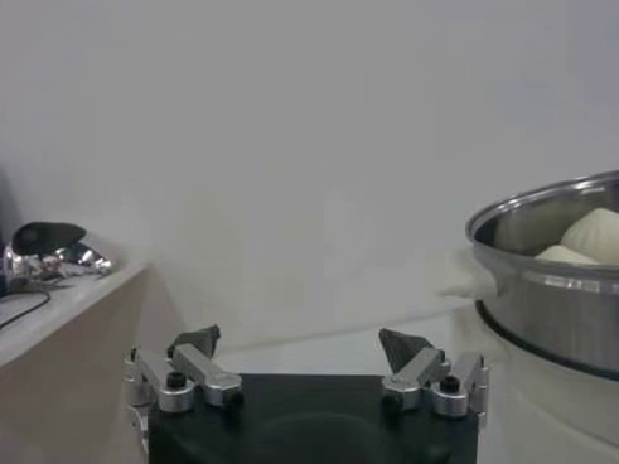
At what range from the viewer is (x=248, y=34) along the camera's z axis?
2.143 feet

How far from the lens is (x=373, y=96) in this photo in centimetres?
65.9

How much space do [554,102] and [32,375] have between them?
1.070 metres

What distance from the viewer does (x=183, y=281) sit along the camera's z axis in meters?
0.745

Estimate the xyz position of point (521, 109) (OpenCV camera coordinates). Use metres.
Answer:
(0.320, -0.186, 0.644)

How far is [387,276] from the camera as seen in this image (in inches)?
28.25

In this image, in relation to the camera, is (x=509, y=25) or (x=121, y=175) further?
(x=121, y=175)

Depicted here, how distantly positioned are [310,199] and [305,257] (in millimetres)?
101

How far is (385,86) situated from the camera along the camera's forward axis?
2.146 feet

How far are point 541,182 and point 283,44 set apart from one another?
458mm

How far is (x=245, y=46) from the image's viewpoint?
2.155 ft

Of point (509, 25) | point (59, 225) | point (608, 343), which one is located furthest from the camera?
point (59, 225)

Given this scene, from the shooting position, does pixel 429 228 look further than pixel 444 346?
Yes

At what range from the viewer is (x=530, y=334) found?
303 mm

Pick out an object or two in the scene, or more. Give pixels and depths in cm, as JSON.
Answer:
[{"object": "steamer", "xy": [586, 303], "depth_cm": 25.5}]

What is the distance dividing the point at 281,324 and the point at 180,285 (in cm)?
19.8

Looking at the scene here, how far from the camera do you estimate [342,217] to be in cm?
70.2

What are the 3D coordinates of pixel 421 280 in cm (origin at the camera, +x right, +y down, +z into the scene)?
(18.9, 8.2, 71.4)
